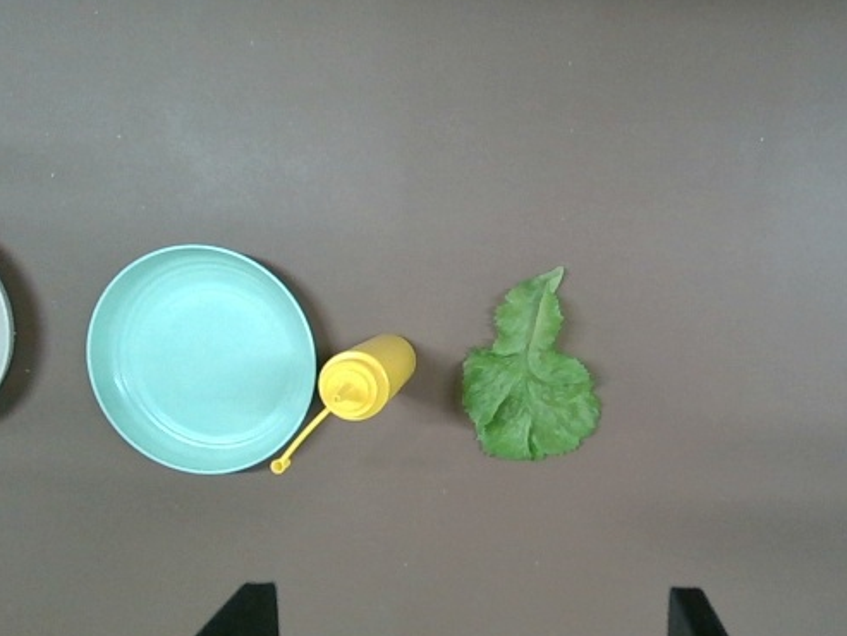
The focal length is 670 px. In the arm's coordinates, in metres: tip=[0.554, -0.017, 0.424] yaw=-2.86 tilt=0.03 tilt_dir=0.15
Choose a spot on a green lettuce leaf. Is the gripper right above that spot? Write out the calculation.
Green lettuce leaf: at (531, 384)
Going straight down, the gripper lands at: (519, 376)
Gap right in the image ≈ 0.010 m
Gap up in the image ≈ -0.007 m
Image right, in the arm's axes = (cos(yaw), sin(yaw)) = (cos(-2.86), sin(-2.86)) = (-0.961, -0.278)
Image up, in the arm's axes = (-sin(yaw), cos(yaw)) = (0.278, -0.961)
Move = gap right × image right + gap up × image up = 0.010 × (-0.961, -0.278) + (-0.007) × (0.278, -0.961) = (-0.012, 0.004) m
Goal = tip + move = (0.554, -0.017) + (-0.012, 0.004) = (0.542, -0.013) m
Distance to move = √((-0.012)² + 0.004²) = 0.013 m
Lined up (within 0.02 m)? 0.013 < 0.02, so yes
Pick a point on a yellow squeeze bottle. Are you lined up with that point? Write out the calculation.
Yellow squeeze bottle: at (368, 377)
Going straight down, the gripper lands at: (519, 376)
Gap right in the image ≈ -0.096 m
Gap up in the image ≈ 0.018 m
Image right, in the arm's axes = (cos(yaw), sin(yaw)) = (cos(-2.86), sin(-2.86)) = (-0.961, -0.278)
Image up, in the arm's axes = (-sin(yaw), cos(yaw)) = (0.278, -0.961)
Move = gap right × image right + gap up × image up = -0.096 × (-0.961, -0.278) + 0.018 × (0.278, -0.961) = (0.097, 0.009) m
Goal = tip + move = (0.554, -0.017) + (0.097, 0.009) = (0.651, -0.008) m
Distance to move = √(0.097² + 0.009²) = 0.097 m
Lined up (within 0.02 m)? 0.097 ≥ 0.02, so no
